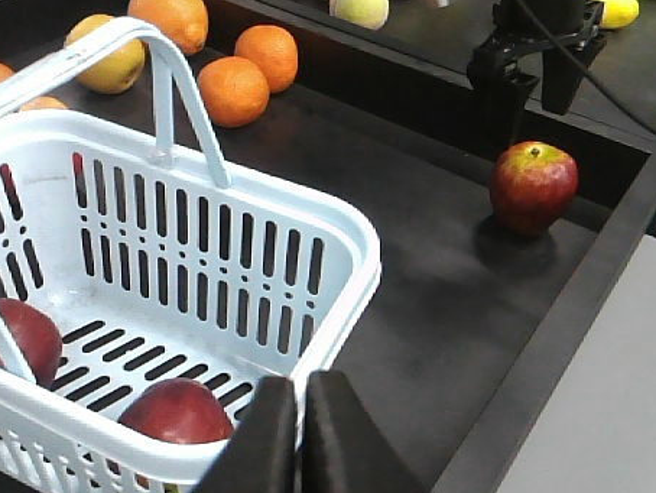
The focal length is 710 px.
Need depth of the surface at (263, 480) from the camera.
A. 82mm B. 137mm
A. 82mm
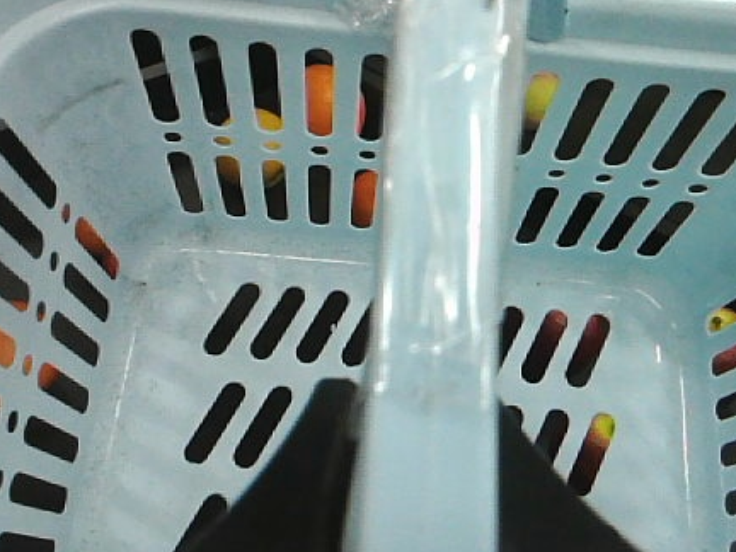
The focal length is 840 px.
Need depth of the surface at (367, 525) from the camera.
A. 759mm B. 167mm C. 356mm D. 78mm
D. 78mm
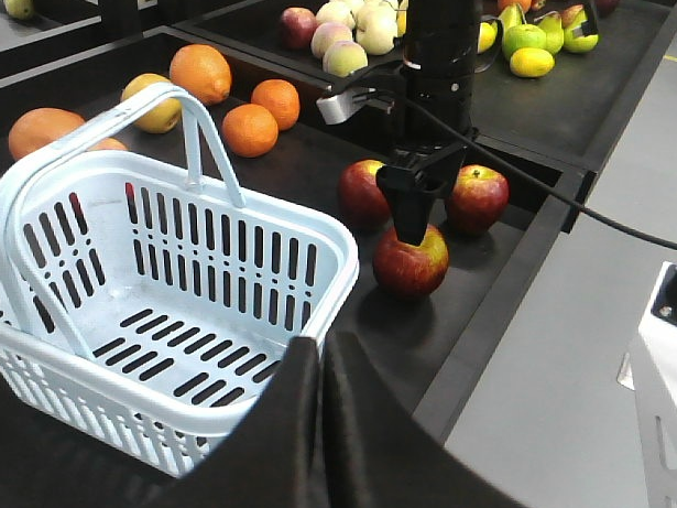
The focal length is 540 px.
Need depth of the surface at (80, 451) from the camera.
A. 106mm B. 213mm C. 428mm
C. 428mm
